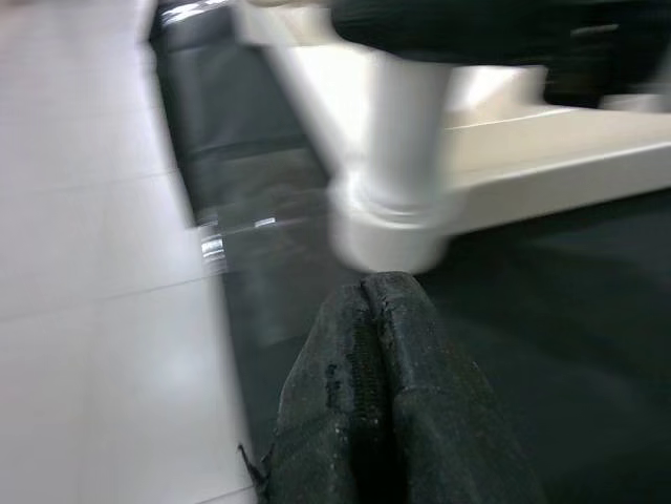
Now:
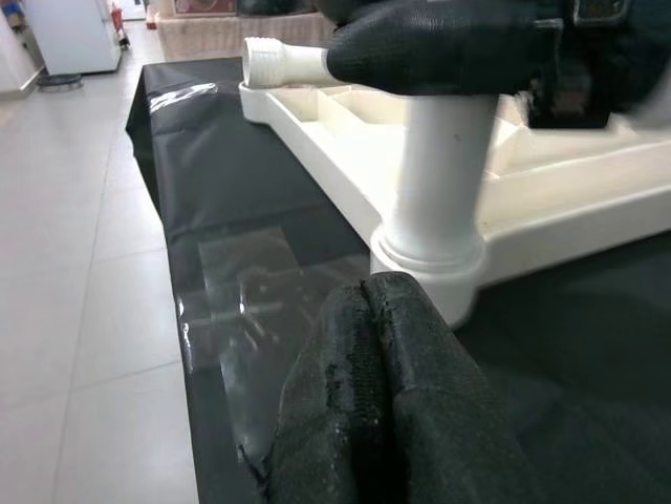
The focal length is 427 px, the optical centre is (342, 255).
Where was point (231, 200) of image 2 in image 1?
[254, 119]
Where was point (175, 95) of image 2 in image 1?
[190, 7]
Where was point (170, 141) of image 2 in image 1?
[191, 56]
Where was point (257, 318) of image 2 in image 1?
[282, 230]
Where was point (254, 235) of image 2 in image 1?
[277, 154]
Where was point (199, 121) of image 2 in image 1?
[219, 37]
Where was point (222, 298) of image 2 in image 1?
[250, 211]
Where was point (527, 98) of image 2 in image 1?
moved
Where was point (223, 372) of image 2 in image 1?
[253, 274]
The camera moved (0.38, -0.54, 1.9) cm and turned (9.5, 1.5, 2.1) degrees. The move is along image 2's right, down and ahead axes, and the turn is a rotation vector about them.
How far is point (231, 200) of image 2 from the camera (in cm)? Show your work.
Same point in image 1: (254, 119)
Lens distortion: small
With the camera's turn undone = (254, 119) rotated by (-9.5, -1.5, -2.1) degrees = (242, 197)
Disparity in x = 242 - 231 = 11 px
Pixels from centre = 242 - 342 = -100 px
Depth = (focal length * move right - pixels from centre * move ahead) / disparity = (427 * 0.38 - (-100) * 1.9) / 11 = (162.26 - (-190)) / 11 = 352.26 / 11 = 32.0 cm
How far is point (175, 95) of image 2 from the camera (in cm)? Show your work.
Same point in image 1: (190, 7)
Lens distortion: small
With the camera's turn undone = (190, 7) rotated by (-9.5, -1.5, -2.1) degrees = (182, 98)
Disparity in x = 182 - 175 = 7 px, too small to triangulate
Depth: about 52.0 cm
